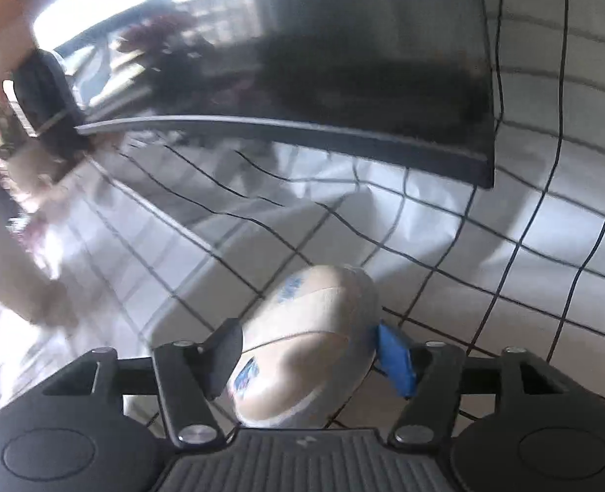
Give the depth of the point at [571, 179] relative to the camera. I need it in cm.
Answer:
Maybe 17.1 centimetres.
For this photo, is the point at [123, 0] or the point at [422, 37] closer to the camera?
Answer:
I'd say the point at [422, 37].
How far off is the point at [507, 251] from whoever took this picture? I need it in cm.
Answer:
About 20.0 centimetres.
